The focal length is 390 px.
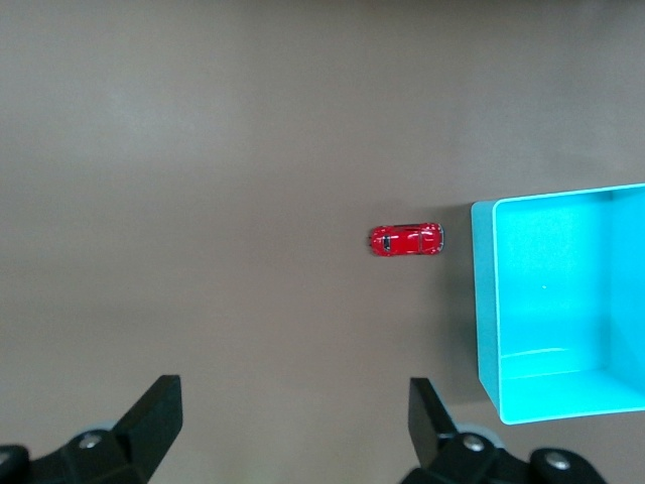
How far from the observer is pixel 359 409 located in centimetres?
65.4

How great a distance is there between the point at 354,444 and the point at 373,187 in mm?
436

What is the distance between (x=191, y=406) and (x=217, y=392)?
2.00 inches

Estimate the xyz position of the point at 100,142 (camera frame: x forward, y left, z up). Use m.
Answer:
(0.581, 0.337, 0.152)

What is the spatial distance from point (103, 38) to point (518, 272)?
71.9cm

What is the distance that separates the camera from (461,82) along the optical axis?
1.879 ft

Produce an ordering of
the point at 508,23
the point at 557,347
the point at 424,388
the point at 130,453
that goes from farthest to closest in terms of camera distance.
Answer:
1. the point at 557,347
2. the point at 508,23
3. the point at 424,388
4. the point at 130,453

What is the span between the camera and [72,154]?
58.3 cm

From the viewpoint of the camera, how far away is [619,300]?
61.4 centimetres

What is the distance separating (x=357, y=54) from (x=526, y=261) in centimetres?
41.2

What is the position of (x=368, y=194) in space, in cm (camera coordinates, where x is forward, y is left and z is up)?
(59.8, -6.6, 7.6)

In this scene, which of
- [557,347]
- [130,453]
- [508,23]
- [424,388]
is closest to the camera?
[130,453]

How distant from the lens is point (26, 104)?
1.873ft

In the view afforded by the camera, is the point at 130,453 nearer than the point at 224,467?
Yes

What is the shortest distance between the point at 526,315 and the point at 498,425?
19.9 centimetres

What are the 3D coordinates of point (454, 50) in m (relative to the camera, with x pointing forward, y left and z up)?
(0.566, -0.189, 0.282)

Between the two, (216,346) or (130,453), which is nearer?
(130,453)

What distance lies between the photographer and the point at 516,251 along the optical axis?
0.614 meters

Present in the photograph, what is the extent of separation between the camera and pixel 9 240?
0.603 metres

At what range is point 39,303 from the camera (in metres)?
0.619

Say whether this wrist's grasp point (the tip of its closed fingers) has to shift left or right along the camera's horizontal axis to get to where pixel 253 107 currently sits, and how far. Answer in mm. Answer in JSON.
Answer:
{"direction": "left", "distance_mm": 95}

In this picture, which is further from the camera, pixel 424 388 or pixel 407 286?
pixel 407 286

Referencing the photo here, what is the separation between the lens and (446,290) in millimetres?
624

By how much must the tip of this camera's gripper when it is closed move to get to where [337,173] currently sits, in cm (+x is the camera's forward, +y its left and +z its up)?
(42.8, -2.9, 16.5)

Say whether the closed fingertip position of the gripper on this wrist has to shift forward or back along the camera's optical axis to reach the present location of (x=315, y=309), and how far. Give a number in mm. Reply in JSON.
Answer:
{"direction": "forward", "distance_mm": 461}

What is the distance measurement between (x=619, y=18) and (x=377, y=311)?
1.825ft

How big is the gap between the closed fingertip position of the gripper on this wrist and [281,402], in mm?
532
